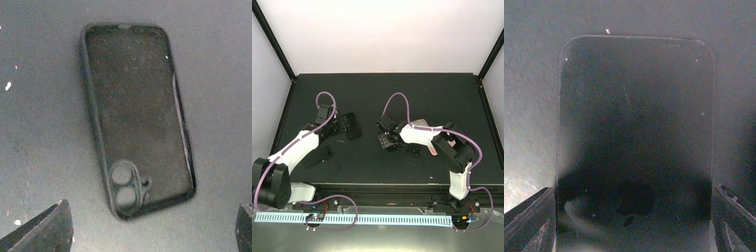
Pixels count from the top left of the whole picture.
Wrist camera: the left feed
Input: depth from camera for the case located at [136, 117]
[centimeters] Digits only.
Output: 20.1
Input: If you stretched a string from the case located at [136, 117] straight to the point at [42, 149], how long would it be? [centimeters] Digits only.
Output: 7.3
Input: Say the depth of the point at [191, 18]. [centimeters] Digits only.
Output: 23.2
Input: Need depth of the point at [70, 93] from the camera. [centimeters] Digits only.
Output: 19.1
